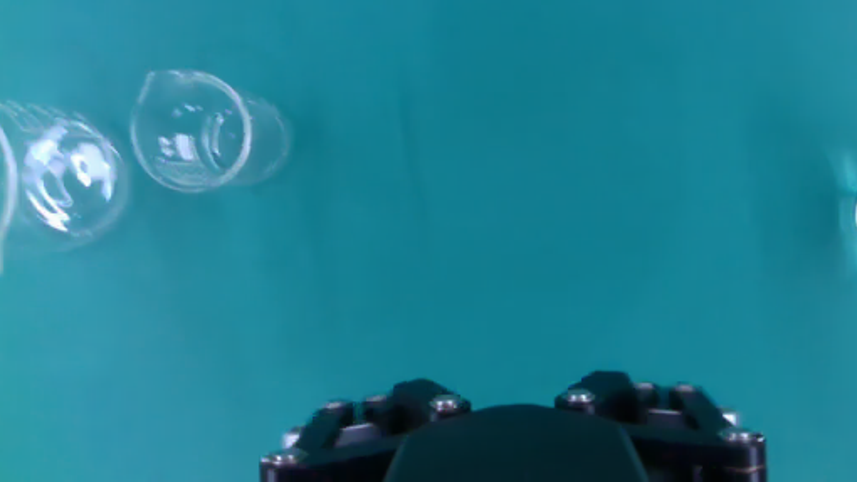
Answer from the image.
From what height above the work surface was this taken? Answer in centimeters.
It's 45.2 cm up.

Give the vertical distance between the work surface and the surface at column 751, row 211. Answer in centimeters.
Its height is 0.0 cm.

